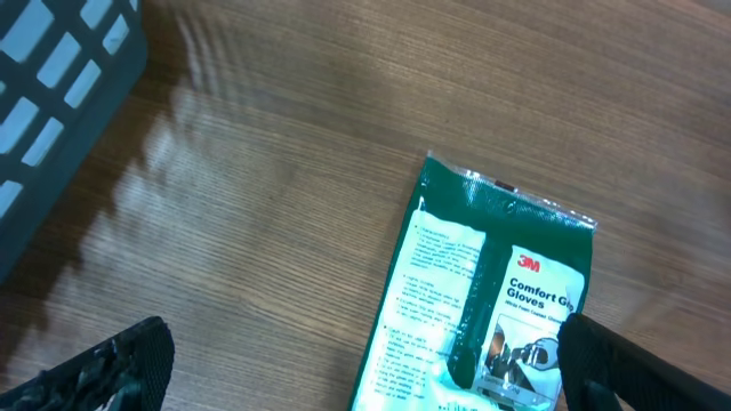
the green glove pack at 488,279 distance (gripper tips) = 7 inches
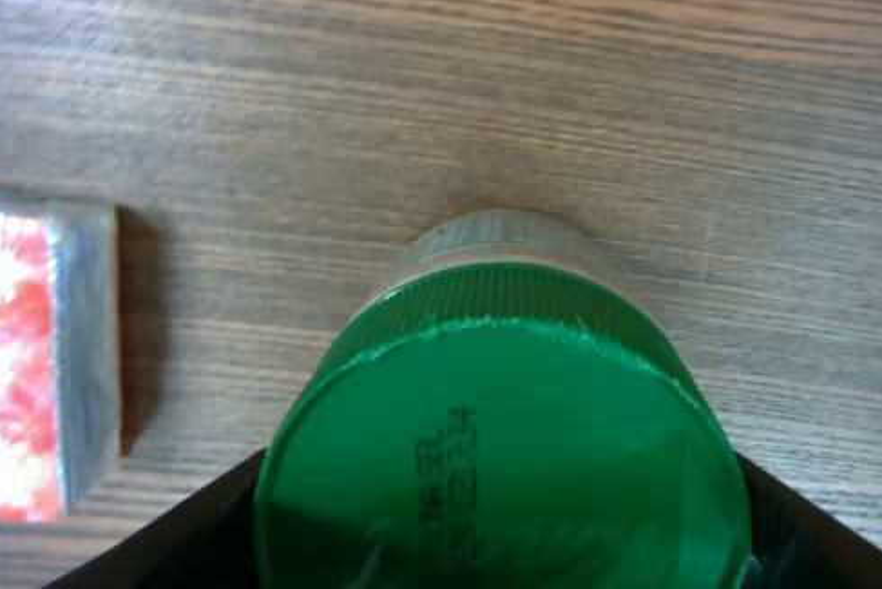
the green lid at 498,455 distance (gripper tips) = 1 inch
